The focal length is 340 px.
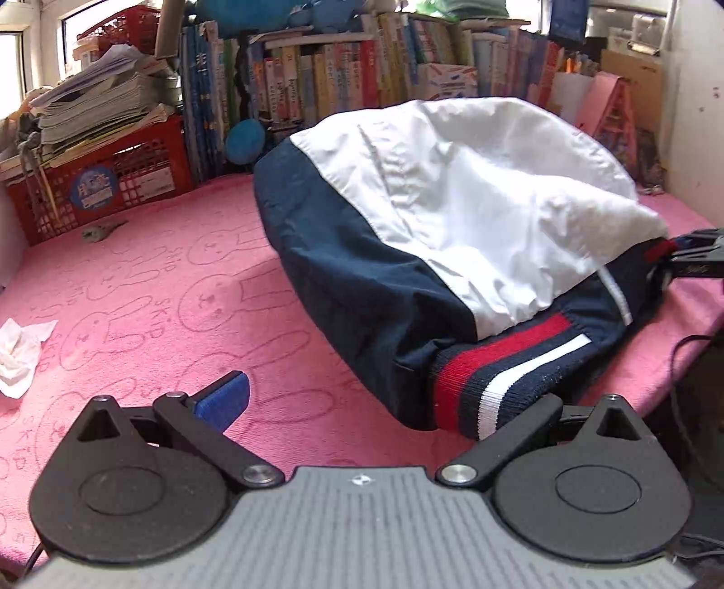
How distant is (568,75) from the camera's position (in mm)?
591

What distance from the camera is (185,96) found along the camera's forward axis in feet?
1.369

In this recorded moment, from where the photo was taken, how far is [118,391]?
0.598ft

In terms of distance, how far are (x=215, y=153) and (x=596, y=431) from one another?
58.7 centimetres

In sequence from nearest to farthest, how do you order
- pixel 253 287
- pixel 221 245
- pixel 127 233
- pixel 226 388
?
pixel 226 388 < pixel 253 287 < pixel 221 245 < pixel 127 233

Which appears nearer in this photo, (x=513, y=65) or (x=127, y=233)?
(x=127, y=233)

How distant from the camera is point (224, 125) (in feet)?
1.555

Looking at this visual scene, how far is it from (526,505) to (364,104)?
0.653 meters

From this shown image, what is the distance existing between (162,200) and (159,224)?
0.388 feet

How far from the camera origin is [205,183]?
498mm

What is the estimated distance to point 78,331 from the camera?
228mm

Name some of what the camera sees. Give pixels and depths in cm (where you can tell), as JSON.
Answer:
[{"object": "red crate", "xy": [95, 181], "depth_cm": 41.3}, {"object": "pink rabbit-print cloth", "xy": [150, 295], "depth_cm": 26.8}, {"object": "crumpled tissue", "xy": [21, 349]}]

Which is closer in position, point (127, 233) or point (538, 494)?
point (538, 494)

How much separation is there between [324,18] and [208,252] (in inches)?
18.89

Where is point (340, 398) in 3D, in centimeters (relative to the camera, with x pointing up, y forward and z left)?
(-6.0, 18.7, 1.2)

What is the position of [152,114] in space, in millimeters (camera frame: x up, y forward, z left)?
(243, 348, 285)

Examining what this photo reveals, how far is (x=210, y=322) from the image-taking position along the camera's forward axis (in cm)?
23.9

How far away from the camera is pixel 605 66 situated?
0.547 metres
